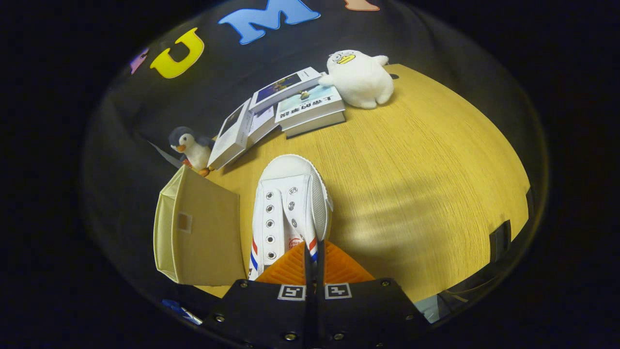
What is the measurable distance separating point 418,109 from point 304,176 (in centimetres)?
33.3

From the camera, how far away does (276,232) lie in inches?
5.62

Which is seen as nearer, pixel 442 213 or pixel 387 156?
pixel 442 213

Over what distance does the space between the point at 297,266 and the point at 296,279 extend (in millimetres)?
16

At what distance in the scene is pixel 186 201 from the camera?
22.2cm

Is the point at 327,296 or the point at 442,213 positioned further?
the point at 442,213

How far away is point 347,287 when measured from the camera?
0.217 ft

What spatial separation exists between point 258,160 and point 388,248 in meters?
0.385

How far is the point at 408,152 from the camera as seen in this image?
0.246m

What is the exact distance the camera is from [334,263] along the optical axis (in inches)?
3.96

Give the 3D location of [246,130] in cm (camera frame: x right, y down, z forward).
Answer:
(-19.2, -16.3, 40.2)

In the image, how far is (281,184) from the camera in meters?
0.169

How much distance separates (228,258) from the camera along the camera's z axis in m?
0.258

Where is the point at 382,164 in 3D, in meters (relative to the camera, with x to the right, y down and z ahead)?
(0.120, -0.032, 0.261)

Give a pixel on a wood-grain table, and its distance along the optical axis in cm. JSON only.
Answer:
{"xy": [416, 184], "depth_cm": 21.7}

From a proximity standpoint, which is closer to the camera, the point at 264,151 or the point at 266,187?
the point at 266,187

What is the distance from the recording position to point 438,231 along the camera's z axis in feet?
0.561

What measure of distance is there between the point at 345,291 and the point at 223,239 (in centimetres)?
30.3
